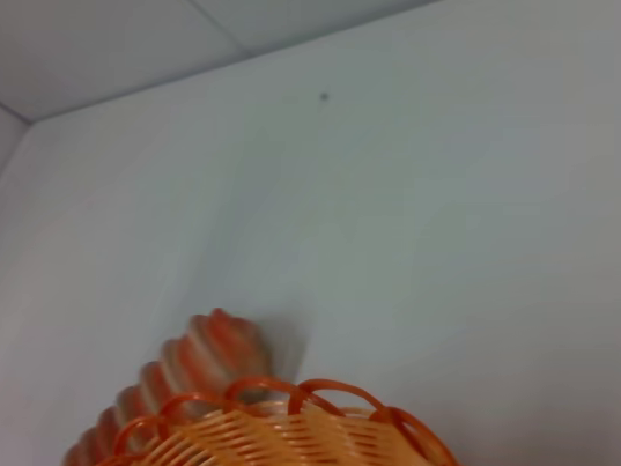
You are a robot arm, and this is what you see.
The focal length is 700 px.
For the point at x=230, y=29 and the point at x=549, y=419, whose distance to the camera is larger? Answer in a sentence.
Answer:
The point at x=230, y=29 is deeper.
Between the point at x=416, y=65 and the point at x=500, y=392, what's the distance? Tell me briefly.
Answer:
About 21.5 cm apart.
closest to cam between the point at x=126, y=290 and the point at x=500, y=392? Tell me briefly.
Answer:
The point at x=500, y=392.
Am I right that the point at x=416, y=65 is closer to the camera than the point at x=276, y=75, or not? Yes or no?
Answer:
Yes
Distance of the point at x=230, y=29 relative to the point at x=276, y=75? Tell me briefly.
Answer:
5.2 cm or so.
